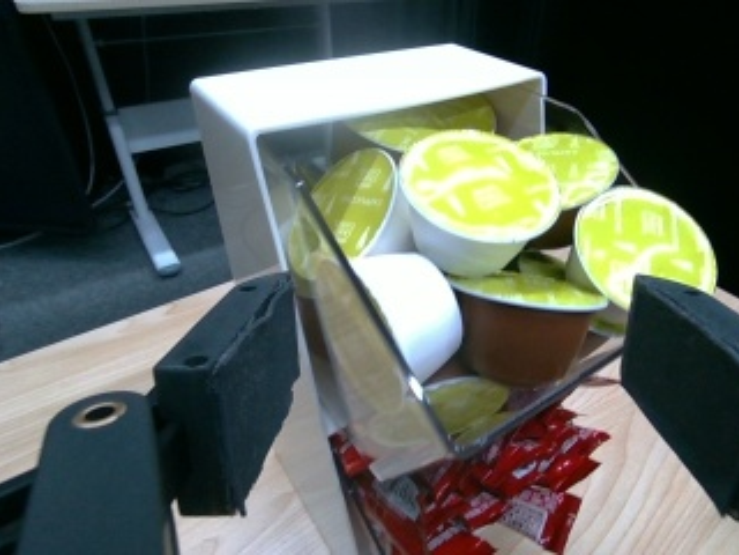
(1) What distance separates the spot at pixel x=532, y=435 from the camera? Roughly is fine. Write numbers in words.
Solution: twenty-five centimetres
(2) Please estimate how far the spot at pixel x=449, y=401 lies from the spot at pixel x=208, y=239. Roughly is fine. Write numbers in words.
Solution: one hundred sixty-eight centimetres
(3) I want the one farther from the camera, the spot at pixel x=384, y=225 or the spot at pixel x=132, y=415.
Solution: the spot at pixel x=384, y=225
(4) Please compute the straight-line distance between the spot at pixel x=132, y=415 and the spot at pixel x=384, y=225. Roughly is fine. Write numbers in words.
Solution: eleven centimetres
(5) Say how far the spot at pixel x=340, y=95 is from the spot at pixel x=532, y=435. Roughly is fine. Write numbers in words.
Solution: eighteen centimetres
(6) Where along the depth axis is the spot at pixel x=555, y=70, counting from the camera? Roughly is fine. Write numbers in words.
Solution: one hundred thirty-three centimetres
